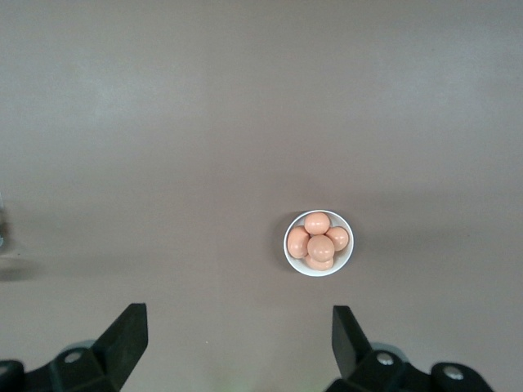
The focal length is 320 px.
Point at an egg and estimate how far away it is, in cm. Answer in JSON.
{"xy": [338, 234], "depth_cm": 52.8}
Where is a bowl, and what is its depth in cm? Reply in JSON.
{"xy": [341, 256], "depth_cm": 54.5}
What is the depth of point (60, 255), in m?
0.583
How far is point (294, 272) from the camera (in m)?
0.594
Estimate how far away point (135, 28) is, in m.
0.506
